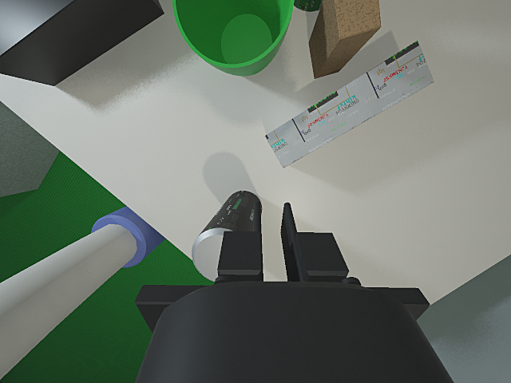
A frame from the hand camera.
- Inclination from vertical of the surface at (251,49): 90 deg
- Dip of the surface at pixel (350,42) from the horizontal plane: 90 deg
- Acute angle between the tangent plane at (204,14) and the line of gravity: 12 deg
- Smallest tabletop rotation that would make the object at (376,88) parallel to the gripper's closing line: 32 deg
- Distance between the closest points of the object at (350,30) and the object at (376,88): 1.9 cm
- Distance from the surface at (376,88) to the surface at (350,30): 7.0 cm
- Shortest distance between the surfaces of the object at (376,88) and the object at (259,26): 5.7 cm
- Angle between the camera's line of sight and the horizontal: 74 deg
